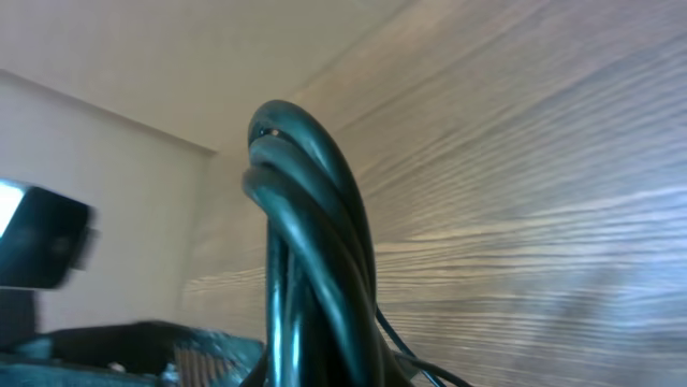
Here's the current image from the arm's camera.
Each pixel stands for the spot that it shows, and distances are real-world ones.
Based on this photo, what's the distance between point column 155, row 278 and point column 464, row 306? 83.9 cm.
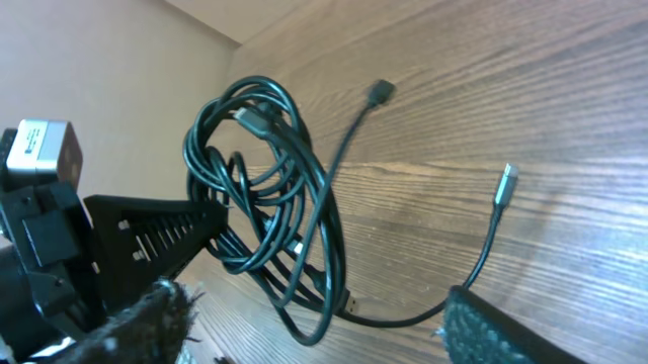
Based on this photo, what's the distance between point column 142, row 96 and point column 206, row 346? 64.2 cm.
